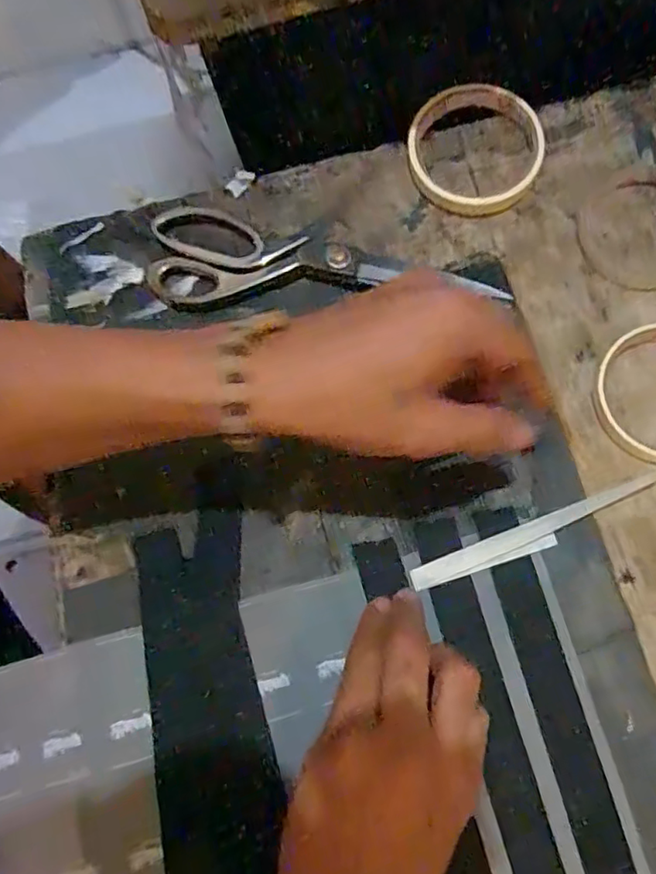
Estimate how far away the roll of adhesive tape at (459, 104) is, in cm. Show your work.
Opposite edges: (406, 149), (546, 149)
True size ≈ 9.3 cm
Apparent size = 546 − 406 = 140 px
Focal length ≈ 580 px
Depth = focal length × true size ÷ apparent size = 580 × 9.3 ÷ 140 = 38.5 cm
